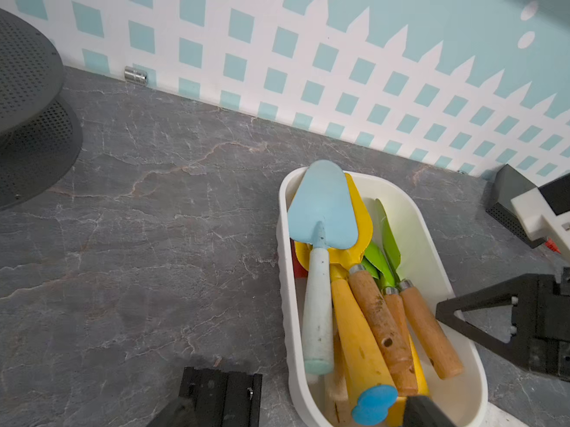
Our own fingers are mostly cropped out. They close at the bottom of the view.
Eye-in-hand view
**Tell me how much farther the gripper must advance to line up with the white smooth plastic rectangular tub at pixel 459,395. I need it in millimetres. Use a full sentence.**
The approach-axis offset between the TCP and the white smooth plastic rectangular tub at pixel 459,395 is 101 millimetres.

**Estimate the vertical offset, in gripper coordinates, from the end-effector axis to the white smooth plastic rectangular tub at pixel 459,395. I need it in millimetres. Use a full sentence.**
For the arm to point straight at the white smooth plastic rectangular tub at pixel 459,395, its up/down shift in the end effector's frame is 119 millimetres down.

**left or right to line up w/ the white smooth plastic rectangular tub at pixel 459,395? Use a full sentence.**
Horizontally, the white smooth plastic rectangular tub at pixel 459,395 is offset from the gripper to the right.

